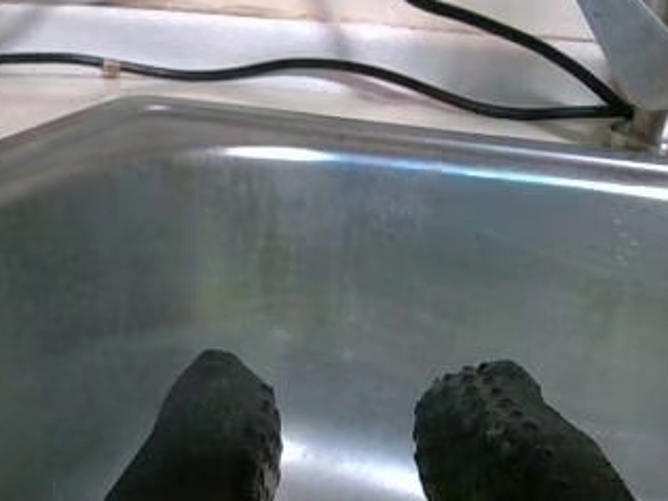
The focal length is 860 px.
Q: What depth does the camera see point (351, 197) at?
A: 37.6 cm.
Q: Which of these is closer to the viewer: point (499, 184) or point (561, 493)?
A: Point (561, 493).
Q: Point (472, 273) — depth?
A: 36.9 cm.
